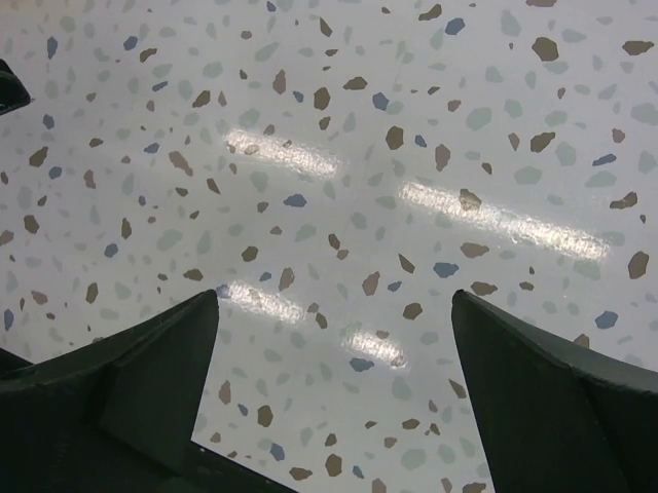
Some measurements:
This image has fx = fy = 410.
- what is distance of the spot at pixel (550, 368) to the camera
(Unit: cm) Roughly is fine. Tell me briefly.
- Close to 8 centimetres.
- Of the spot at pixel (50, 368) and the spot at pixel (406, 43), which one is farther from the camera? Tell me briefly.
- The spot at pixel (406, 43), by depth.
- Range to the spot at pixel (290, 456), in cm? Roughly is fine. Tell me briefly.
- Approximately 34 centimetres.
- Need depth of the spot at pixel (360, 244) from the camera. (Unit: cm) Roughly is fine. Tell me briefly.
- I'd estimate 33 centimetres.
